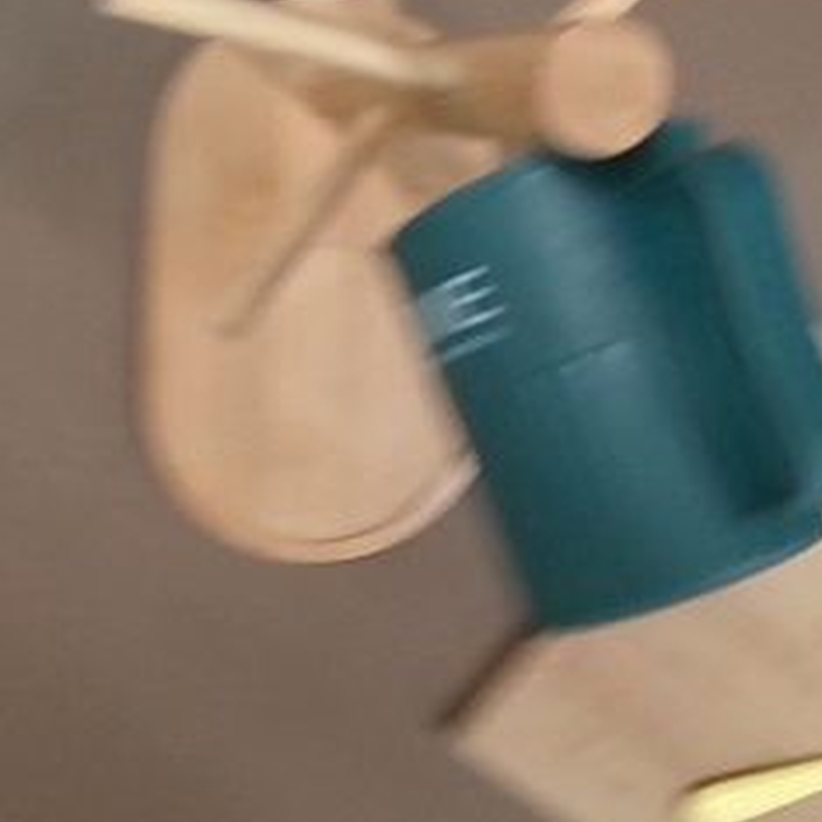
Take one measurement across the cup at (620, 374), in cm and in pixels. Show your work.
Actual span ~ 7.5 cm
Edges: (466, 431), (810, 304)
Span in pixels = sqrt((810 - 466)**2 + (431 - 304)**2) = 367 px
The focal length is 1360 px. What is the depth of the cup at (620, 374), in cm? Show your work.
Depth = focal length * actual span / span in pixels = 1360 * 7.5 / 367 = 27.8 cm
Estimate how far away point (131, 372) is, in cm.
51.9
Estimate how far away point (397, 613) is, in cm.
57.0
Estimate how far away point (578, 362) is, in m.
0.272
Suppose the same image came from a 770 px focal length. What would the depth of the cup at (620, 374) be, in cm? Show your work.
Depth = focal length * actual span / span in pixels = 770 * 7.5 / 367 = 15.7 cm
